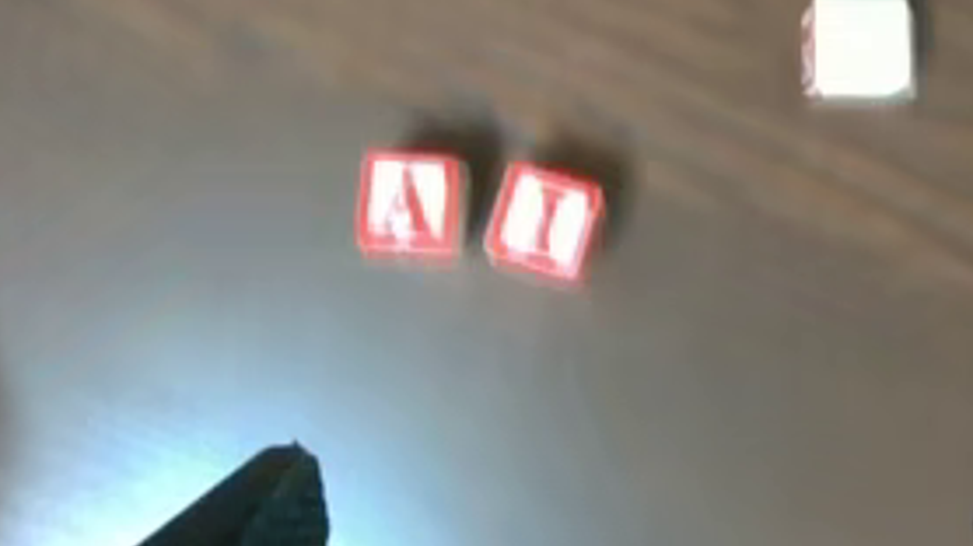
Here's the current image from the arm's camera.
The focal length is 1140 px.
Operator: Would the red-faced block at (411, 183) be too wide to fit between fingers spread 6.4cm apart?
Robot: nope
Operator: Tell me if the stray block at (862, 36) is up or down from the red-faced block at (411, 183) in this photo.
Robot: up
Operator: To get to the stray block at (862, 36) in this view, which way must the red-faced block at (411, 183) slide, left or right?
Robot: right
